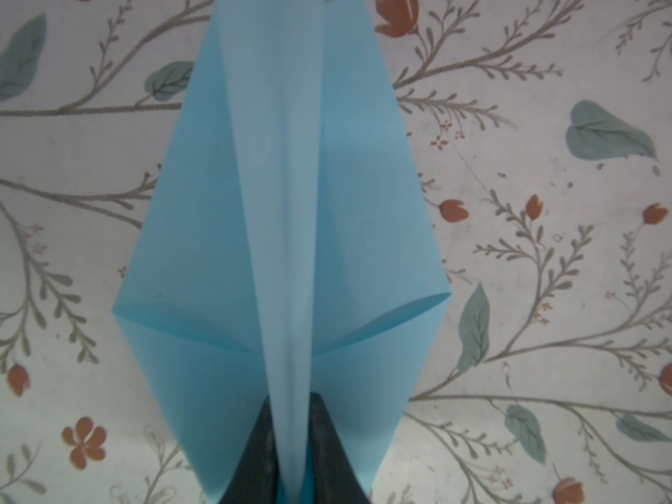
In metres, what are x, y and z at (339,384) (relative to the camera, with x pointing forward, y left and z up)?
(0.097, 0.000, -0.042)

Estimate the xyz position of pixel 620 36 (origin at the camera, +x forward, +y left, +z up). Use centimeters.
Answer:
(10.9, -9.4, 6.7)

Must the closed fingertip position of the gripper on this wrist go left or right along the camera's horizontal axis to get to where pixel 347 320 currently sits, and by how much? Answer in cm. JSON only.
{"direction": "right", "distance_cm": 1.8}

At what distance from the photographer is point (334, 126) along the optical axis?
94mm

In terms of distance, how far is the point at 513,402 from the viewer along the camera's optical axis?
0.11 metres

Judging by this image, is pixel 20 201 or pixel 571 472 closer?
pixel 20 201

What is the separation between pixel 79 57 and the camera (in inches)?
3.24

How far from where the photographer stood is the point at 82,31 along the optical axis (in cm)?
8.2

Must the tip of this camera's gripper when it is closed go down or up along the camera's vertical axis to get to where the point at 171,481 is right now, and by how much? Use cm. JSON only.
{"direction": "down", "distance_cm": 2.7}

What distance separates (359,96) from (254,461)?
103 millimetres

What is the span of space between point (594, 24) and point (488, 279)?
0.285 ft

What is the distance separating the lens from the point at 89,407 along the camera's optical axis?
88 mm

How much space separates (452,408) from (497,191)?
0.240 ft

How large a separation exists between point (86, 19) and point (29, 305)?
0.308 feet

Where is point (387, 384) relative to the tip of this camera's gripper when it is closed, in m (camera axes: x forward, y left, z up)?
(0.008, -0.032, 0.007)

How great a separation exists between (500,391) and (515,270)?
4.1cm

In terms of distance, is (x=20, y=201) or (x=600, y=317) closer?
(x=20, y=201)

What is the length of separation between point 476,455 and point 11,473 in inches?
6.59

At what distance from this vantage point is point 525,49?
0.344 ft

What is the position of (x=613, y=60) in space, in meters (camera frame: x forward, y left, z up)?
(0.110, -0.092, 0.060)

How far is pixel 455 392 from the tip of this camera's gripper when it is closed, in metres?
0.06

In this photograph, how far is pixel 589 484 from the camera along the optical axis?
116 millimetres

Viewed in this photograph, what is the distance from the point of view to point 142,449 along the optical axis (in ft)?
0.30

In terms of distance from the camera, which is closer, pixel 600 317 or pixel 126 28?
pixel 126 28

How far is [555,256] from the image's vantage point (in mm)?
110
